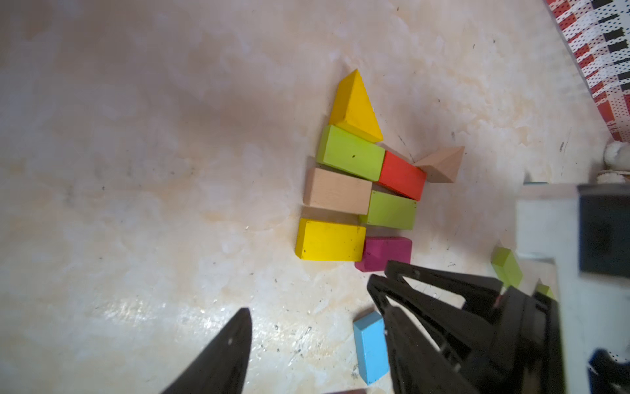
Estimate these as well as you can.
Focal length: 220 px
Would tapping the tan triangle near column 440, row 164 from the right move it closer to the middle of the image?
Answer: Yes
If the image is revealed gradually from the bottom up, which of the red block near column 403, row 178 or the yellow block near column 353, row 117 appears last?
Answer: The yellow block
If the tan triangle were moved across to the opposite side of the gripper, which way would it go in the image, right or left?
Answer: Left
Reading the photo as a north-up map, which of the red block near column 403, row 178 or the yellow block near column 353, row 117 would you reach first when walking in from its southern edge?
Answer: The red block
